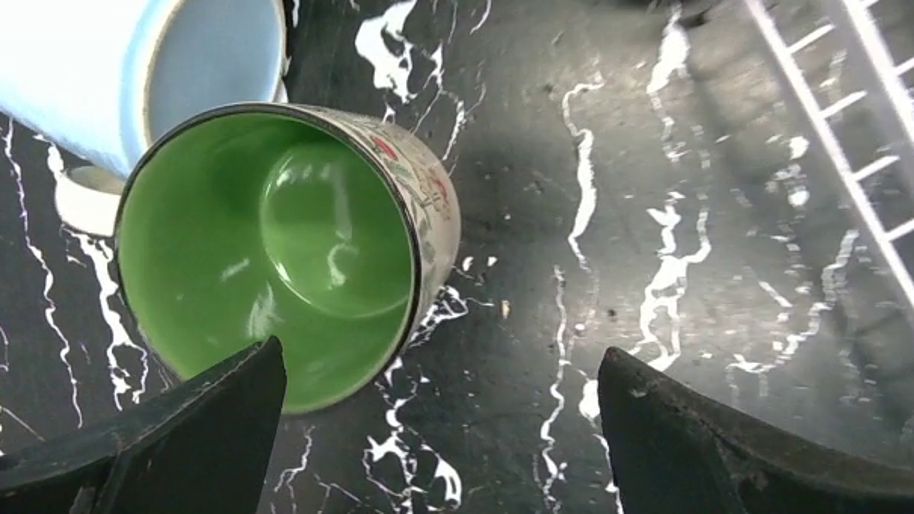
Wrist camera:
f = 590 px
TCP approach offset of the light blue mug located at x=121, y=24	9.7 cm
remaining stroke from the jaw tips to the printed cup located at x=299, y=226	11.5 cm
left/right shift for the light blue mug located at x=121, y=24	left by 10.0 cm
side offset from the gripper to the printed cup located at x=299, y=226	left by 6.7 cm
